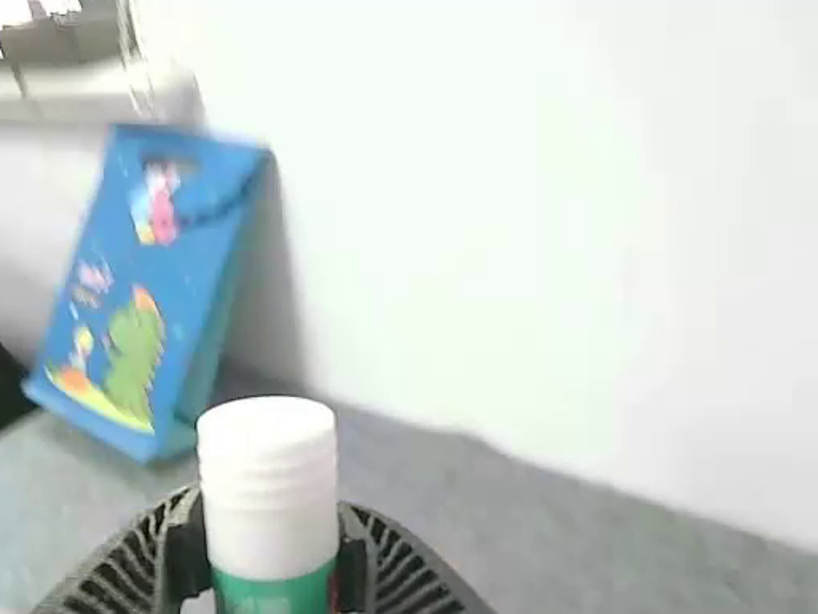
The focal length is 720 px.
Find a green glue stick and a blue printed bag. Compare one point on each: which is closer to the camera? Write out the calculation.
Green glue stick: at (270, 584), depth ≈ 11.2 cm
Blue printed bag: at (150, 299), depth ≈ 60.7 cm
Depths: 11.2 < 60.7
Closer to the camera: green glue stick
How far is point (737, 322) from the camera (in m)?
0.41
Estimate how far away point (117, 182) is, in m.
0.66
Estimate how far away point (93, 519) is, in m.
0.54
